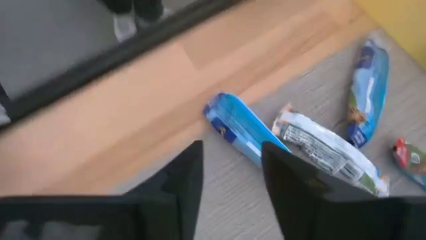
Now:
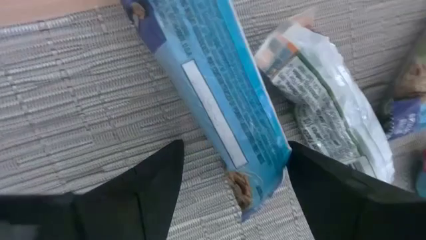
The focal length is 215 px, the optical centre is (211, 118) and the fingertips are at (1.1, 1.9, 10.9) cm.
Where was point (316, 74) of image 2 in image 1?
[301, 129]
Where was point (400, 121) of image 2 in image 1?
[355, 137]
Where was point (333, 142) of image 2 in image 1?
[329, 157]
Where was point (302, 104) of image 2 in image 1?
[302, 144]
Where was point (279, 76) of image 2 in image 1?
[286, 135]
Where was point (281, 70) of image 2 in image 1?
[285, 132]
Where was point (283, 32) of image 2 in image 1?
[279, 117]
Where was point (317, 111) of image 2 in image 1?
[310, 145]
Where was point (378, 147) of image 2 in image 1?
[353, 152]
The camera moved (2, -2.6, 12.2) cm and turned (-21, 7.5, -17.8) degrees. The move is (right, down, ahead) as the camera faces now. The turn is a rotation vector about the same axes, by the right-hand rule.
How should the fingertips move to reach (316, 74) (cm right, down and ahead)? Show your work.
In image 1: (301, 129)
Lens distortion: small
With the camera's turn undone = (301, 129) rotated by (21, -7.5, 17.8) degrees = (276, 73)
Disparity in x = 276 - 316 = -40 px
Pixels from centre = 276 - 211 = 65 px
Depth = (focal length * move right - pixels from centre * move ahead) / disparity = (215 * 2 - 65 * 12.2) / (-40) = (430 - 793) / (-40) = -363 / (-40) = 9.1 cm
Right of the camera = (x - centre x) * depth / focal length = (316 - 211) * 9.1 / 215 = 4.4 cm
Down from the camera = (y - centre y) * depth / focal length = (74 - 118) * 9.1 / 215 = -1.9 cm
From the fingertips = (right, down, depth) - fingertips = (4.4, -1.9, 9.1) - (1.1, 1.9, 10.9) = (3.3, -3.8, -1.8) cm
Between the fingers? no
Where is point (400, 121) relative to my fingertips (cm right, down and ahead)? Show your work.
In image 1: (355, 137)
Lens distortion: small
With the camera's turn undone = (355, 137) rotated by (21, -7.5, 17.8) degrees = (318, 96)
Disparity in x = 318 - 400 = -82 px
Pixels from centre = 318 - 211 = 107 px
Depth = (focal length * move right - pixels from centre * move ahead) / disparity = (215 * 2 - 107 * 12.2) / (-82) = (430 - 1305.4) / (-82) = -875.4 / (-82) = 10.7 cm
Right of the camera = (x - centre x) * depth / focal length = (400 - 211) * 10.7 / 215 = 9.4 cm
Down from the camera = (y - centre y) * depth / focal length = (121 - 118) * 10.7 / 215 = 0.1 cm
From the fingertips = (right, down, depth) - fingertips = (9.4, 0.1, 10.7) - (1.1, 1.9, 10.9) = (8.3, -1.8, -0.2) cm
Between the fingers? no
